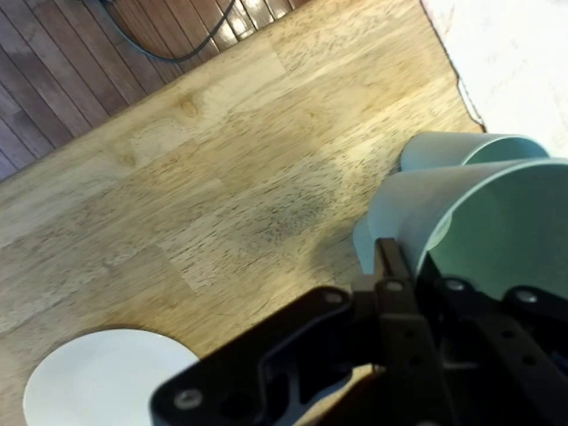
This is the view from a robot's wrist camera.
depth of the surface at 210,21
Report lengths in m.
1.208 m.

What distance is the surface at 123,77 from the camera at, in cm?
123.1 cm.

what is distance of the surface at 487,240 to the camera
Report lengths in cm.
23.5 cm.

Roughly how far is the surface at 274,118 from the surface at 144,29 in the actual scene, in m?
0.968 m.

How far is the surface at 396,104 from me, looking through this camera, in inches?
15.6 in.

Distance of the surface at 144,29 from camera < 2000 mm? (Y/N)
Y.

